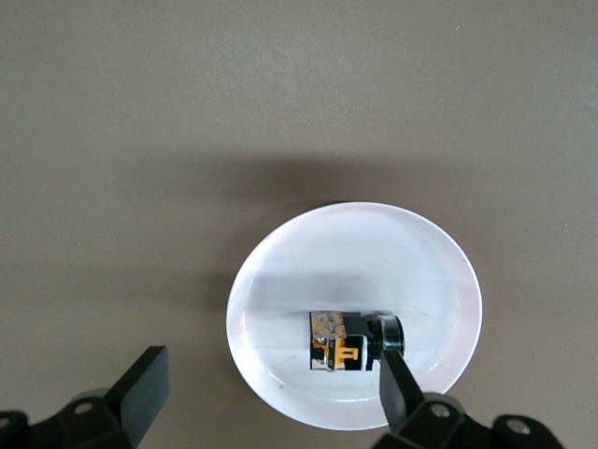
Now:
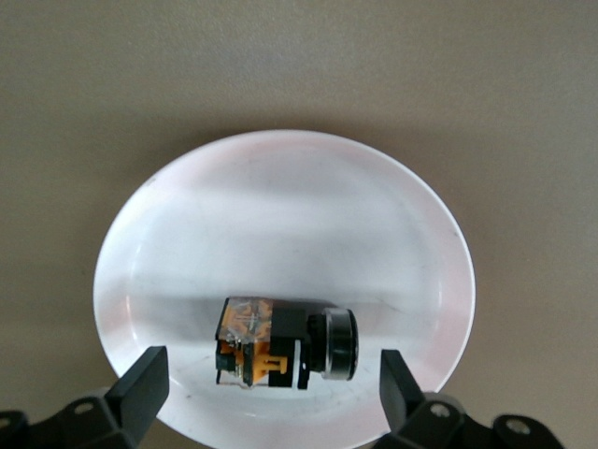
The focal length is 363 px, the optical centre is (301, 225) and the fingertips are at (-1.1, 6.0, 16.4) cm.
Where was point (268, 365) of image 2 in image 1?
[345, 354]
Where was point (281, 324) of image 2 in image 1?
[351, 327]
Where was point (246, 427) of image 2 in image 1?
[323, 407]
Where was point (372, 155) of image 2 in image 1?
[404, 213]
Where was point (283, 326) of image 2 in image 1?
[352, 328]
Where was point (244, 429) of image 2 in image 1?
[322, 409]
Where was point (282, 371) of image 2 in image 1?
[354, 358]
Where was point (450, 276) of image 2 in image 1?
[463, 289]
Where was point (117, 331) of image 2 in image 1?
[237, 338]
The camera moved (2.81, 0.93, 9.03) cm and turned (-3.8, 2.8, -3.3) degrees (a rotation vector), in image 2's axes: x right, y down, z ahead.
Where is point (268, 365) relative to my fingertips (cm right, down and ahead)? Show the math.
Match in image 1: (345, 354)
Lens distortion: small
Without the rotation = (345, 354) rotated by (3.8, -2.8, 3.3) degrees = (320, 329)
Parallax in x = 320 − 268 = 52 px
Pixels from centre = 320 − 301 = 19 px
Depth = (focal length × move right − pixels from centre × move ahead) / parallax = (363 × 2.81 − 19 × 9.03) / 52 = (1020.03 − 171.57) / 52 = 848.46 / 52 = 16.3 cm
Right of the camera = (x − centre x) × depth / focal length = (268 − 301) × 16.3 / 363 = -1.5 cm
Down from the camera = (y − centre y) × depth / focal length = (365 − 225) × 16.3 / 363 = 6.3 cm
Offset = (right, down, depth) − fingertips = (-1.5, 6.3, 16.3) − (-1.1, 6.0, 16.4) = (-0.4, 0.3, -0.1) cm
Between the fingers? yes
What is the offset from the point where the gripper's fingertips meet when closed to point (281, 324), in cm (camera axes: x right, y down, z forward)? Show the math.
Match in image 1: (351, 327)
Lens distortion: small
Without the rotation = (351, 327) rotated by (3.8, -2.8, 3.3) degrees = (327, 303)
Parallax in x = 327 − 281 = 46 px
Pixels from centre = 327 − 301 = 26 px
Depth = (focal length × move right − pixels from centre × move ahead) / parallax = (363 × 2.81 − 26 × 9.03) / 46 = (1020.03 − 234.78) / 46 = 785.25 / 46 = 17.1 cm
Right of the camera = (x − centre x) × depth / focal length = (281 − 301) × 17.1 / 363 = -0.9 cm
Down from the camera = (y − centre y) × depth / focal length = (324 − 225) × 17.1 / 363 = 4.7 cm
Offset = (right, down, depth) − fingertips = (-0.9, 4.7, 17.1) − (-1.1, 6.0, 16.4) = (0.2, -1.3, 0.7) cm
Between the fingers? maybe
